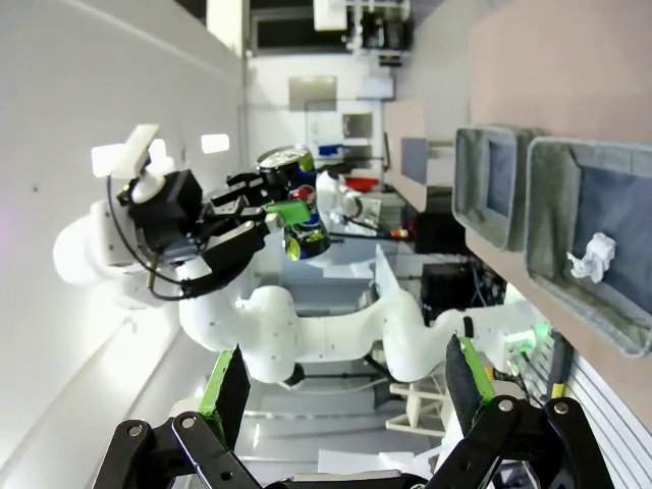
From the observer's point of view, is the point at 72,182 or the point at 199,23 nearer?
the point at 72,182

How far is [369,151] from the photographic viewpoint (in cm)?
621.1

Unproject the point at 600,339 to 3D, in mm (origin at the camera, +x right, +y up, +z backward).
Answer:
(401, -123, -430)

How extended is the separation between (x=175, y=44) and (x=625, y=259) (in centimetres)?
393.4

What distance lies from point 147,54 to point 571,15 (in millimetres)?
3157

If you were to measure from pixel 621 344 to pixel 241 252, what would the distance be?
1.380 ft

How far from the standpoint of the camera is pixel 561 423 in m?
0.082

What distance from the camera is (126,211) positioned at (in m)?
0.343

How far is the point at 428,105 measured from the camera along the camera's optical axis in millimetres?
3940

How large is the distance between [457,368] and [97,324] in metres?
2.386

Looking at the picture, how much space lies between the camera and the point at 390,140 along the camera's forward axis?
2.608 metres

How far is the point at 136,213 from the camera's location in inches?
13.75

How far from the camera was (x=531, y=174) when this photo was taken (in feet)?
1.607

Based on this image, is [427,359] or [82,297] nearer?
[427,359]

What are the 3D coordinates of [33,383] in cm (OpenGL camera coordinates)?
(-141.9, -62.4, -133.8)

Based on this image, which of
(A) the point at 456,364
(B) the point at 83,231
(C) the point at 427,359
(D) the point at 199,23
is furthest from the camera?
(D) the point at 199,23

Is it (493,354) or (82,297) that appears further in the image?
(82,297)

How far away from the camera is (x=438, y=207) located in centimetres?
197.4

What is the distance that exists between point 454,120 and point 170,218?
11.027 feet

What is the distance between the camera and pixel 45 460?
127.7 cm

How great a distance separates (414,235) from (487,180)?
115.0 centimetres

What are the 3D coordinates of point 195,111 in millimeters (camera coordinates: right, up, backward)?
(-1463, 1612, -3833)

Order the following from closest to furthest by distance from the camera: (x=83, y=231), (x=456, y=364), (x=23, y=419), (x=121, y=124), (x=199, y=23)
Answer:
(x=456, y=364) < (x=83, y=231) < (x=23, y=419) < (x=121, y=124) < (x=199, y=23)
